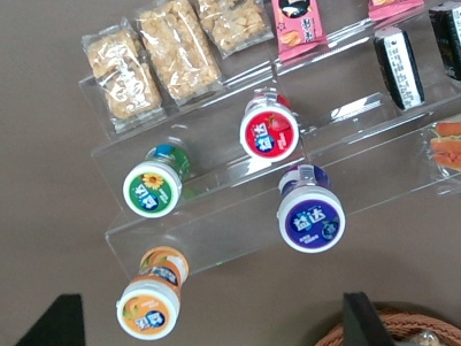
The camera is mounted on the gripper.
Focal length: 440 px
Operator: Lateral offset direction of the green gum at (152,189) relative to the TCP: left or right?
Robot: left
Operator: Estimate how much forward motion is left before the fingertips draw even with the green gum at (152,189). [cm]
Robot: 27.6 cm
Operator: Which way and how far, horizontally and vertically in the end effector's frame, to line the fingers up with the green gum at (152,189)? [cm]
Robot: 8.2 cm to the left / 2.5 cm down
